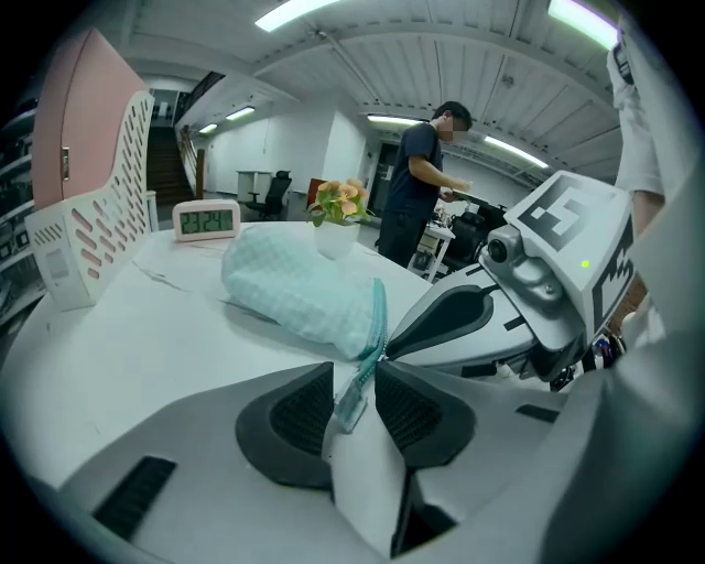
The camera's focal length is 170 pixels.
### How much distance separates the camera from pixel (x=446, y=154)?
3.39 meters, roughly.

### From where this photo was taken, how far away is pixel (x=358, y=128)?
I'd estimate 2.90 meters.

### Please report the distance between the lens and pixel (x=294, y=366).
0.12 meters.

### Work out how far pixel (x=434, y=226) is from the camera's viewpoint.
Pixel (x=434, y=226) sits about 1.77 meters away.

### how far is it pixel (x=358, y=128) to pixel (x=434, y=226)
It's about 3.09 meters.

### which one closer to camera, pixel (x=347, y=205) or pixel (x=476, y=306)?
It's pixel (x=476, y=306).

